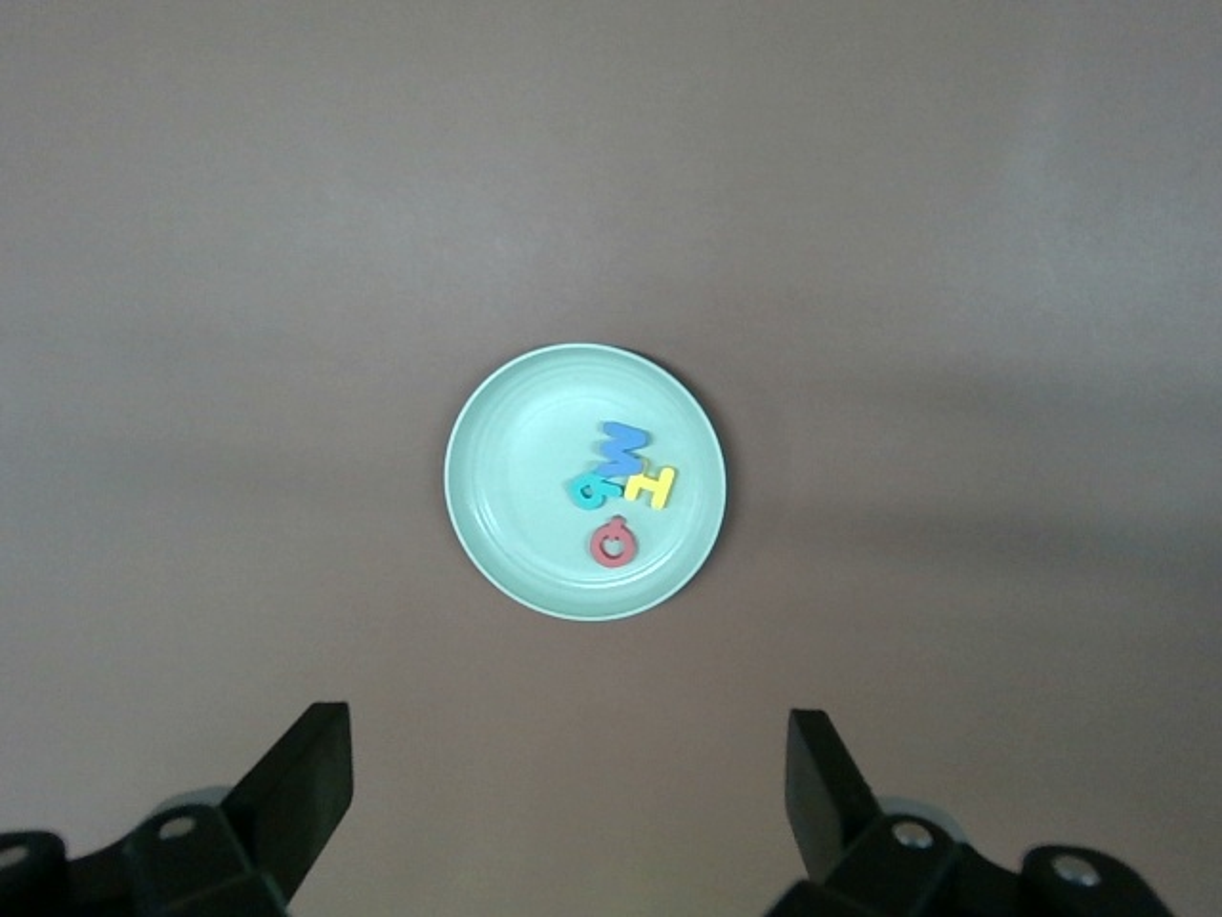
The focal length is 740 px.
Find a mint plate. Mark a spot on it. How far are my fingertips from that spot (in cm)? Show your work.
Where the fingertips would meet: pixel (570, 746), depth: about 16.4 cm
Mint plate: pixel (508, 520), depth: about 55.1 cm
Ahead = object depth - fingertip depth = 55.1 - 16.4 = 38.7 cm
Right of the fingertips: about -7.0 cm
Down from the fingertips: about -2.2 cm
Distance = sqrt(ahead^2 + right^2 + down^2) = sqrt(38.7^2 + (-7.0)^2 + (-2.2)^2) = 39.4 cm
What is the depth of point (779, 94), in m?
0.476
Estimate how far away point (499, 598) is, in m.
0.571
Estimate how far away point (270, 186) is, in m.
0.527
